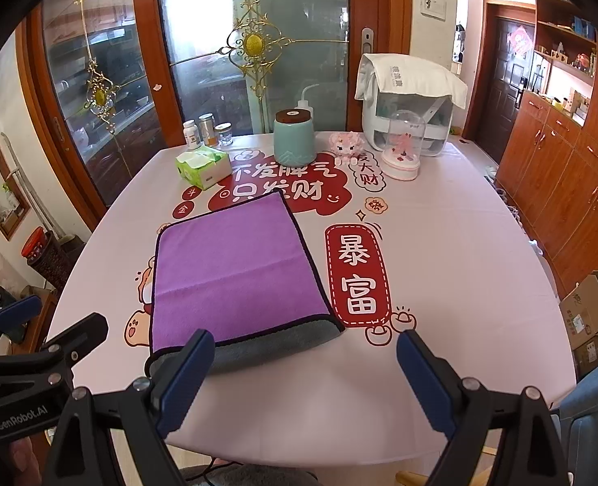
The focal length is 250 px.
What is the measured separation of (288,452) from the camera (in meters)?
0.224

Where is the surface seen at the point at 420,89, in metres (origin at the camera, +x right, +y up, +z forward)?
(0.309, 0.407, 0.499)

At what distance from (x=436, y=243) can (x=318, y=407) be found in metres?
0.367

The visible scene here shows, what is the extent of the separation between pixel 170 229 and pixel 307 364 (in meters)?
0.396

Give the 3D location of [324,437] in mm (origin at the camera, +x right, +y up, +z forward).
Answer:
(30, -238, 236)

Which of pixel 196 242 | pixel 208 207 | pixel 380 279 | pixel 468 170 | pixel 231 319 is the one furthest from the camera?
pixel 468 170

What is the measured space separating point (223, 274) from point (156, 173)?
531 mm

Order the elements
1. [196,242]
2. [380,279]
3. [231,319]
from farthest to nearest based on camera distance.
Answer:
[196,242] > [380,279] > [231,319]

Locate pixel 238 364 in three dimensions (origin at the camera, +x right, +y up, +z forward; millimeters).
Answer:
(-82, -160, 296)

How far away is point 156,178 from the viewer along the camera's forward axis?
677mm

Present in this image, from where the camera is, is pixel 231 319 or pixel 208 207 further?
pixel 208 207

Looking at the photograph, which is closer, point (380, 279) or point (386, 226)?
point (380, 279)

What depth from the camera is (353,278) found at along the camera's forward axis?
0.396 metres

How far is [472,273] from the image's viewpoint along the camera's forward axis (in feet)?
1.258

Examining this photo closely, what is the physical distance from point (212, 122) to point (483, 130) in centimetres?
327.5

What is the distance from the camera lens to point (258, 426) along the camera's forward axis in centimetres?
25.0

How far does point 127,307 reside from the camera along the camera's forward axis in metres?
0.373

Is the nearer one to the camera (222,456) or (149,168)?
(222,456)

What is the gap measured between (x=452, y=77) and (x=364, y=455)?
84.7 centimetres

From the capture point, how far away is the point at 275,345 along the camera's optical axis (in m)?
0.308

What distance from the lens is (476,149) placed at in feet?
7.818

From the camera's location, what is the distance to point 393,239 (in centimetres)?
44.9

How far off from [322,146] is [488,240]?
53.3cm
